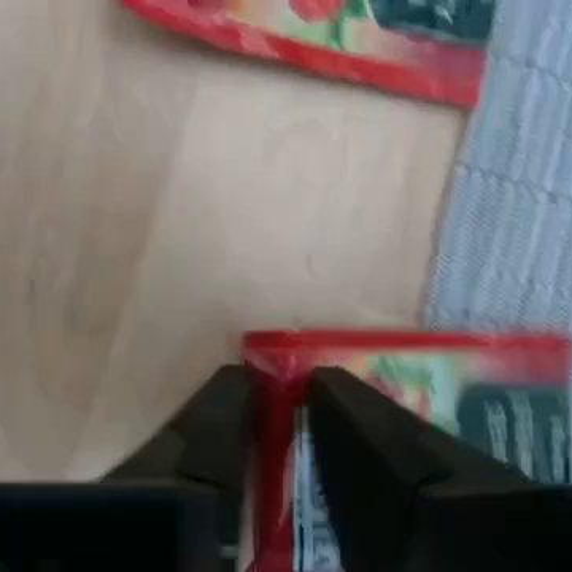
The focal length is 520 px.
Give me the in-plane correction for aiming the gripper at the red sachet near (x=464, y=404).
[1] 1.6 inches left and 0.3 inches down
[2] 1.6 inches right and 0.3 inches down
2
